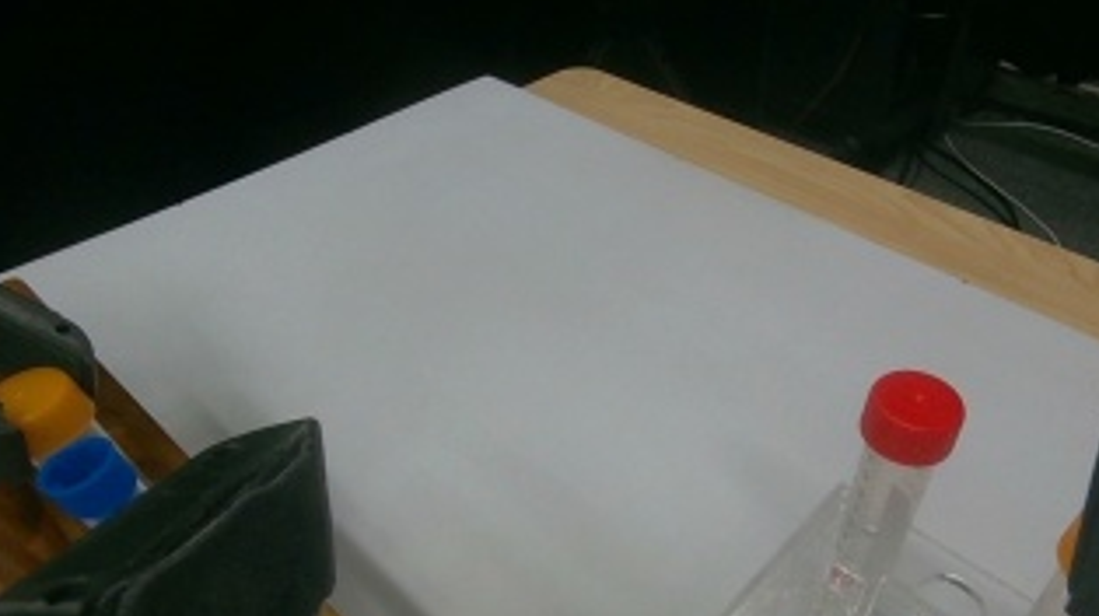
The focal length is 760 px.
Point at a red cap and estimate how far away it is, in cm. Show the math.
Pixel: (915, 404)
Edges: (866, 403), (956, 433)
Size in pixels = √((956 - 866)² + (433 - 403)²) = 95 px
Physical size ≈ 1.9 cm
Distance from the camera = focal length × physical size / size in pixels = 760 × 1.9 / 95 = 15.2 cm
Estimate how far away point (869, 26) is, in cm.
141.0
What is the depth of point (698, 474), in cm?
31.6
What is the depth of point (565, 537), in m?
0.30
